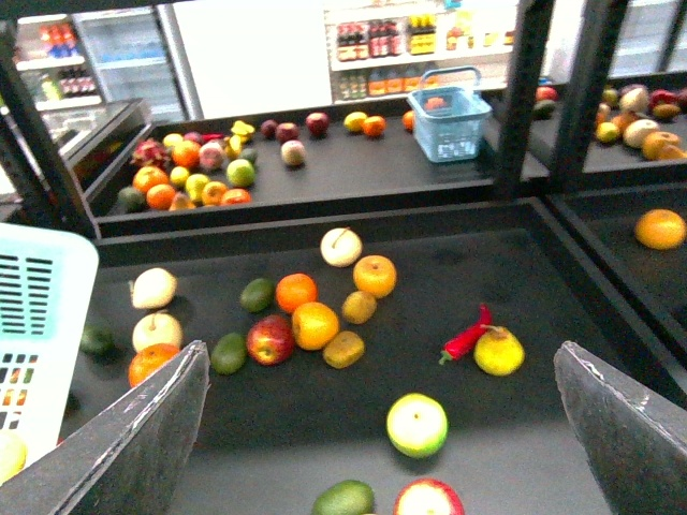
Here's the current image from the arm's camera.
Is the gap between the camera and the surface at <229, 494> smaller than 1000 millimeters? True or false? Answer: True
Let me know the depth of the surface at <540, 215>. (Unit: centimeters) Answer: ~93.9 centimeters
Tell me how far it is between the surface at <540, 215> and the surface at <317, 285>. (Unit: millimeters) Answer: ~515 millimeters
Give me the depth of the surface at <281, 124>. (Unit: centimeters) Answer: ~153.6 centimeters
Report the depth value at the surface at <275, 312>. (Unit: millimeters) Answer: ~854 millimeters
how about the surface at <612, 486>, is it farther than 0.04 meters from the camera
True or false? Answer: True
